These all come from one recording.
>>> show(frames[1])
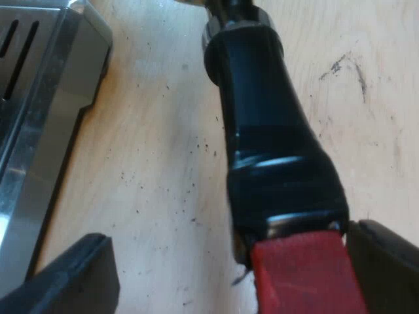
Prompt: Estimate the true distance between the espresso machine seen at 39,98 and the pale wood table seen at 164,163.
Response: roughly 9.3 cm

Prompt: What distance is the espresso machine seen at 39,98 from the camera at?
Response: The camera is 25.9 cm from the espresso machine seen at 39,98.

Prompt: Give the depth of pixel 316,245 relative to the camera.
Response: I'd estimate 8.8 cm.

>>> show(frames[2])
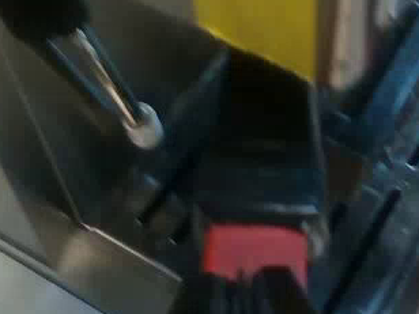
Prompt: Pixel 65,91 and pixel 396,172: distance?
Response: My estimate is 13.8 cm.

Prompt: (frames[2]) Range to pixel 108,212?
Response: Roughly 33.2 cm from the viewpoint.

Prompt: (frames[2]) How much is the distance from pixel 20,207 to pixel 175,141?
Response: 8.1 cm or so.

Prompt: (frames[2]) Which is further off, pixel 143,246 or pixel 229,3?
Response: Pixel 143,246 is the more distant one.

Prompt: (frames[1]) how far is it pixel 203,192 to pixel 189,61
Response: Close to 11.7 cm.

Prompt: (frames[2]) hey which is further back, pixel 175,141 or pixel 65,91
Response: Pixel 175,141.

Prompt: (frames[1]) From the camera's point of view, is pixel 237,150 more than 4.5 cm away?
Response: yep

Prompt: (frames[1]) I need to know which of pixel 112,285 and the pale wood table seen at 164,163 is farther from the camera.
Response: The pale wood table seen at 164,163.

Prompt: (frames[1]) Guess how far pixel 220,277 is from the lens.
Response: Its depth is about 25.6 cm.

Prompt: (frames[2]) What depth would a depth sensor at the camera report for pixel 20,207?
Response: Maybe 29.1 cm.

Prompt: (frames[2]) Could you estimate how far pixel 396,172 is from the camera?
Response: Around 33.3 cm.

